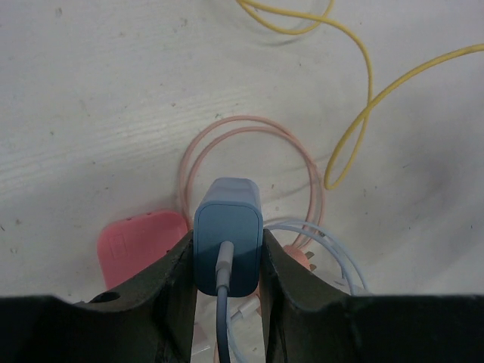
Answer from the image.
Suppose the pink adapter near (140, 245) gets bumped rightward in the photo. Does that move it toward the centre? yes
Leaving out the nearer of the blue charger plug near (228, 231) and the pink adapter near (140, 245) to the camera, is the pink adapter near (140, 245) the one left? yes
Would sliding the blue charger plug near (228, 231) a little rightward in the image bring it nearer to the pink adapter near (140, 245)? no
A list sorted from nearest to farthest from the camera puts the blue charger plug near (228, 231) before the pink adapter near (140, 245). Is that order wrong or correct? correct
